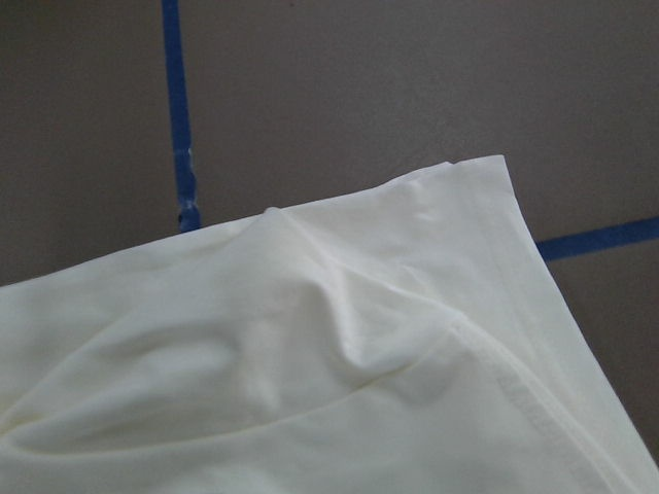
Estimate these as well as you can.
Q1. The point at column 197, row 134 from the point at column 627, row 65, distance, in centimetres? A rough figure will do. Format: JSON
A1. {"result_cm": 24}

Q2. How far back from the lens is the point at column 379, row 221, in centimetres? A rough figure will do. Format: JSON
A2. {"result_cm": 22}

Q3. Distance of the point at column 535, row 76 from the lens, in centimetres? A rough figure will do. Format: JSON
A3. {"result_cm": 26}

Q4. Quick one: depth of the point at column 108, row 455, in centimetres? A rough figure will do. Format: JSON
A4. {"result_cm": 18}

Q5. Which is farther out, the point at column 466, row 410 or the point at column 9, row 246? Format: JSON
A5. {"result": "point at column 9, row 246"}

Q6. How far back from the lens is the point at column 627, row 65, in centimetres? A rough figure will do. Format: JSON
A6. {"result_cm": 26}

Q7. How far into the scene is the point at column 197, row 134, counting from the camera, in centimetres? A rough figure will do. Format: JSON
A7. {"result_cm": 25}

